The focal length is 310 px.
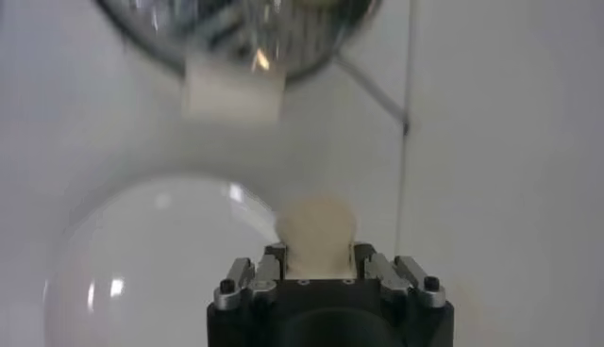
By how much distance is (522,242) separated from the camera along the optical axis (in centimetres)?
66.1

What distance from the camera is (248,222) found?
0.448 metres

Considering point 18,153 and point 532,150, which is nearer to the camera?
point 18,153

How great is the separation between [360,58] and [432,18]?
19.0cm

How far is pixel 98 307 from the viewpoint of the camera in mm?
384

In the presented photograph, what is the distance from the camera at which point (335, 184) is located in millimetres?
510

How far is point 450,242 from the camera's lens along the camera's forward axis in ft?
1.941

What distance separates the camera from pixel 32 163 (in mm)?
370

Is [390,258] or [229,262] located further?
[390,258]

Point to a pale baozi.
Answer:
(317, 225)

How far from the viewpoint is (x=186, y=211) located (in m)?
0.422

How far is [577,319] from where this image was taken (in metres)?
0.718

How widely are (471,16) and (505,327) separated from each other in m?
0.647

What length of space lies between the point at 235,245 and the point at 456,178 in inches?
17.10

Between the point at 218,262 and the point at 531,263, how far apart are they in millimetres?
662

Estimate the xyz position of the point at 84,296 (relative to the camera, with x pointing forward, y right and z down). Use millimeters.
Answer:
(377, -270, 144)

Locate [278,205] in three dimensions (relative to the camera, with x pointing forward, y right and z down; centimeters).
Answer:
(47.5, -3.9, 3.9)

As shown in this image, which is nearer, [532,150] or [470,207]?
[470,207]
